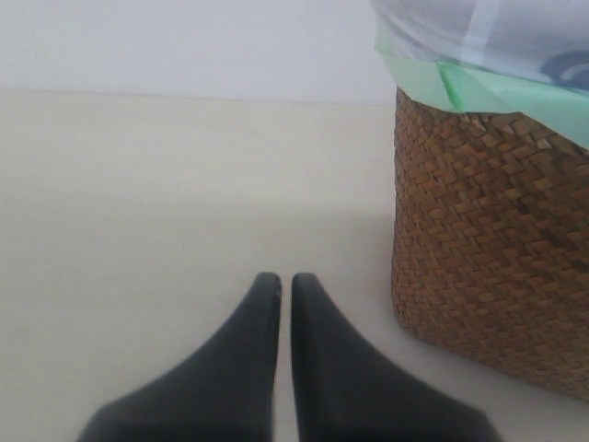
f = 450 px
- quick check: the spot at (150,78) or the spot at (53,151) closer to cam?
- the spot at (53,151)
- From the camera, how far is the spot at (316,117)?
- about 62 cm
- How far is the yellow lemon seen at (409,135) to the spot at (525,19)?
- This image doesn't seem to have a yellow lemon in it.
